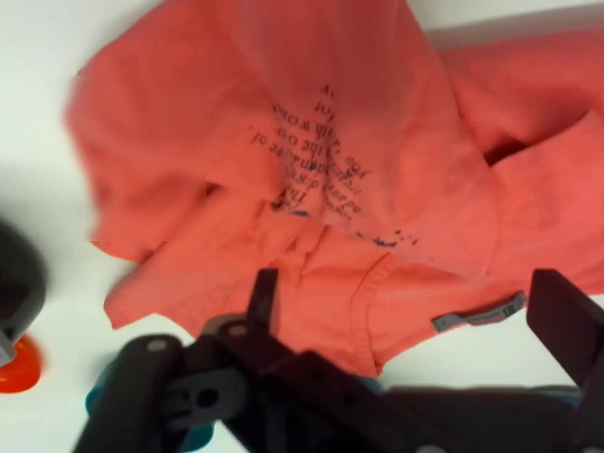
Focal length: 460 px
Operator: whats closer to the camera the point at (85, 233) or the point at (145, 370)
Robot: point at (145, 370)
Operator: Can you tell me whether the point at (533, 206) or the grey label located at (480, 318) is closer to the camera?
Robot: point at (533, 206)
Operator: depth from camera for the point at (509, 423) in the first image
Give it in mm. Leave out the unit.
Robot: 86
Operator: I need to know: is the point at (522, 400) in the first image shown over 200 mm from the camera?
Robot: no
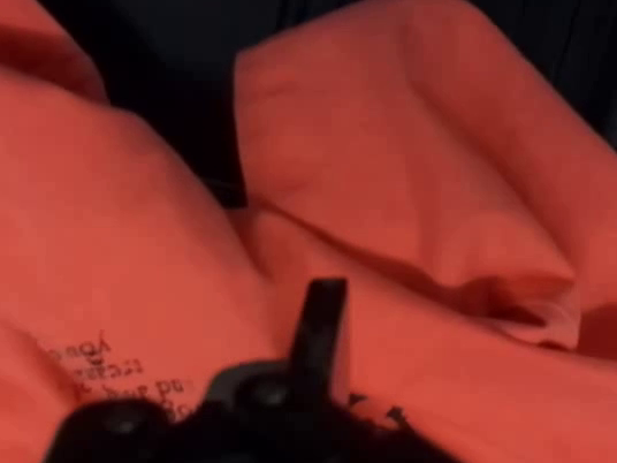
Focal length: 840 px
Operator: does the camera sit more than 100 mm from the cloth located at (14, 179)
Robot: yes
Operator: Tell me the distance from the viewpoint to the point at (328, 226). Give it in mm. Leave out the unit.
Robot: 257
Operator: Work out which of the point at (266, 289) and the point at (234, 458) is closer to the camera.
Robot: point at (234, 458)
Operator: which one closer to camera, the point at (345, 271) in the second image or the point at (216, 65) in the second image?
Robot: point at (345, 271) in the second image
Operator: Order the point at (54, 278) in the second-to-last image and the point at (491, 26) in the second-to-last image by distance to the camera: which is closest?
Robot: point at (491, 26) in the second-to-last image
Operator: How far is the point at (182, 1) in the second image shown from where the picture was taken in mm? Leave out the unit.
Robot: 287
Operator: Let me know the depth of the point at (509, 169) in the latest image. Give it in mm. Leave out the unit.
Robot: 255
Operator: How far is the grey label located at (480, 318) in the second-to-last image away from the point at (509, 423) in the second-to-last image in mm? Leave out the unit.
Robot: 256
